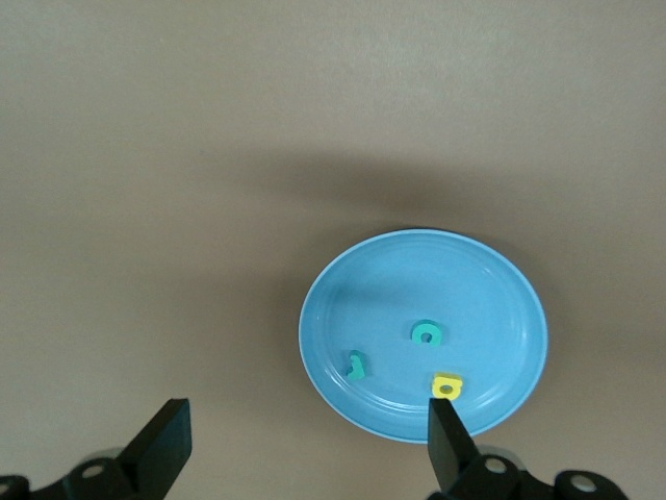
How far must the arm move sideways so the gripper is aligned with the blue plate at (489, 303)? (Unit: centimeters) 13.5 centimeters right
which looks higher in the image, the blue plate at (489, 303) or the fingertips the blue plate at (489, 303)
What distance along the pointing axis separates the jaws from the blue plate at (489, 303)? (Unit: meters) 0.165 meters
